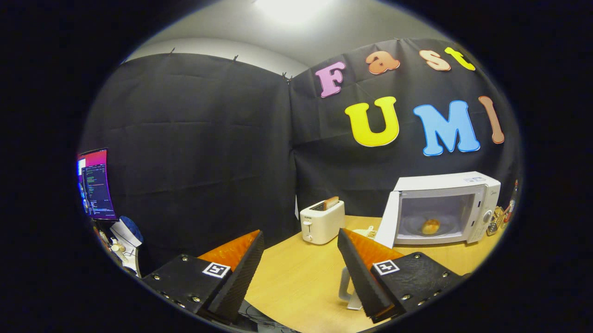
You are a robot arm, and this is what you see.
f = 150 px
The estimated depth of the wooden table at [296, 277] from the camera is 35 cm.
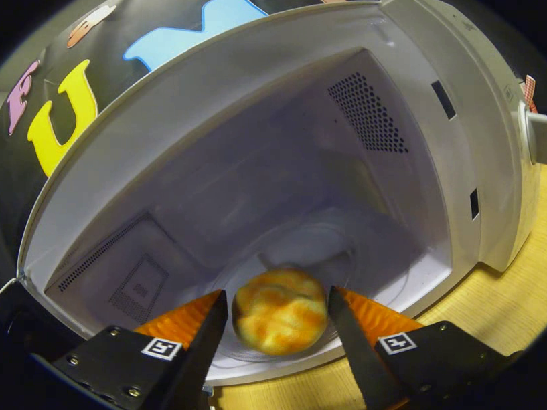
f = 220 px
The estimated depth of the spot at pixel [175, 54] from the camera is 33 cm.
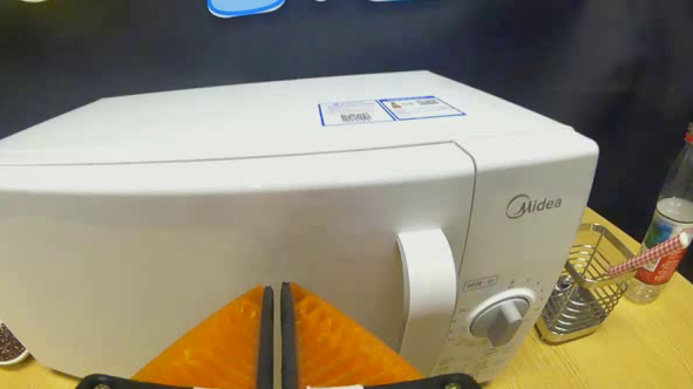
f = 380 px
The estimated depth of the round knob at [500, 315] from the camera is 19 cm.
